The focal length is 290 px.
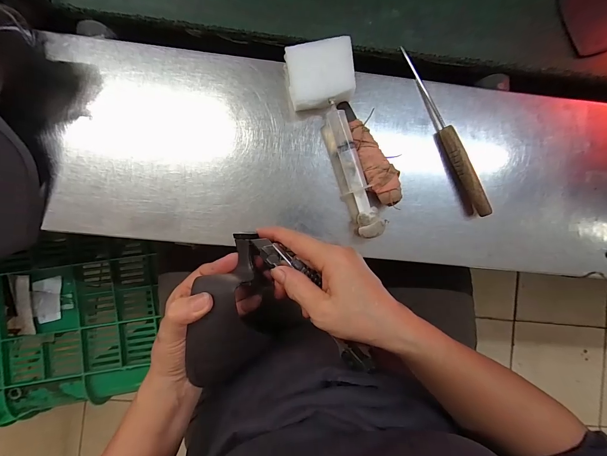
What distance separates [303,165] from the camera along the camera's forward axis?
30.1 centimetres

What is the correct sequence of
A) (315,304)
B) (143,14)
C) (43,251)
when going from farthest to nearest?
1. (43,251)
2. (143,14)
3. (315,304)

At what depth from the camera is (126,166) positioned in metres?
0.29

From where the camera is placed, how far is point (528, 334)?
130.8cm

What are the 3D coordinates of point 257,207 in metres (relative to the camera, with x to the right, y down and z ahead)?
(-0.048, -0.021, 0.301)

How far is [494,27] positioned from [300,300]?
15.35 inches

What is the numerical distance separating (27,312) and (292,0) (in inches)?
24.92

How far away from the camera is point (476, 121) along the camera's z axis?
318mm

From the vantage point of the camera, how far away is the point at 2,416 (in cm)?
49.1

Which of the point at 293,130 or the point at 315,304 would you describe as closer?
the point at 315,304

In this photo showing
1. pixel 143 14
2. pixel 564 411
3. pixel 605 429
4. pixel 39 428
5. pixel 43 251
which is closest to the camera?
pixel 564 411

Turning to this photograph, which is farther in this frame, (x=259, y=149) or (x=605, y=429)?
(x=605, y=429)

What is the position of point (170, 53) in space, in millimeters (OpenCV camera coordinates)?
(-137, -179, 297)

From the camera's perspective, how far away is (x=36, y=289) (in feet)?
1.63

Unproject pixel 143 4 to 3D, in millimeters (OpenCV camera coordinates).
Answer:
(-174, -242, 314)

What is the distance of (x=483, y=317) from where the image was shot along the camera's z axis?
1.25m

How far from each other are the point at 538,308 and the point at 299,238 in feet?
4.67

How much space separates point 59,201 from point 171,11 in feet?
0.77

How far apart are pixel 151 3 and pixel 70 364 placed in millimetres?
567

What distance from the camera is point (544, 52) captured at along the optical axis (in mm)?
344

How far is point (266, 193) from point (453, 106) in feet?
0.74

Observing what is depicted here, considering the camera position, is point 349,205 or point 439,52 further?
point 439,52

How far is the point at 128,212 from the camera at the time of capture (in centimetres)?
29.1
